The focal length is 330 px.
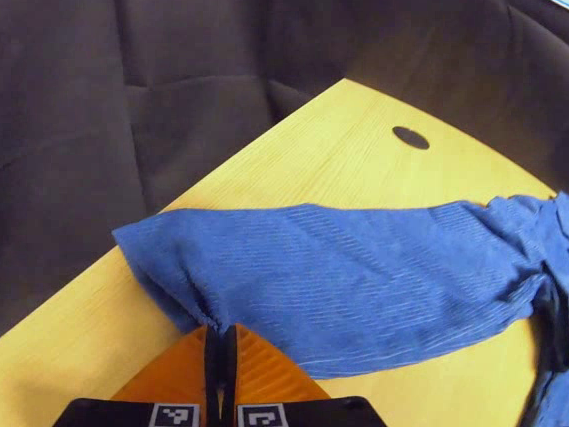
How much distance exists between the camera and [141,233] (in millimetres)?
187

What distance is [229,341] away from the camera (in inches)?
4.78

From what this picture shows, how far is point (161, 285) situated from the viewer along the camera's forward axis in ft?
0.540

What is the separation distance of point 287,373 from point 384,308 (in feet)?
0.350

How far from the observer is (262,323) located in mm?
160

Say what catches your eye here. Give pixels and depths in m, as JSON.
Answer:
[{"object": "sleeve", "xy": [279, 281], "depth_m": 0.184}]

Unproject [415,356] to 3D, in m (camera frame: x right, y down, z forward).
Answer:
(0.082, 0.093, 0.162)

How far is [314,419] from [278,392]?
2.1 centimetres

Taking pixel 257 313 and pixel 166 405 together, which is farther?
pixel 257 313

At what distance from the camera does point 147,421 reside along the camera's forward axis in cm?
5.8

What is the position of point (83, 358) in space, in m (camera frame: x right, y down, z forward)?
(-0.102, 0.089, 0.128)

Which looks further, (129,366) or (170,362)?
(129,366)

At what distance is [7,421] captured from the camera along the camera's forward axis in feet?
0.273

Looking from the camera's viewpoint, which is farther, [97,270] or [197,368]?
[97,270]

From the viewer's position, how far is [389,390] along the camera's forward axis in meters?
0.149

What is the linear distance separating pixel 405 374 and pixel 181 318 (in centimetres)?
13.6

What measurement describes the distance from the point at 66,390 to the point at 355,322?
6.54 inches

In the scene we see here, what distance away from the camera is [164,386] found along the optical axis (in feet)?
0.265
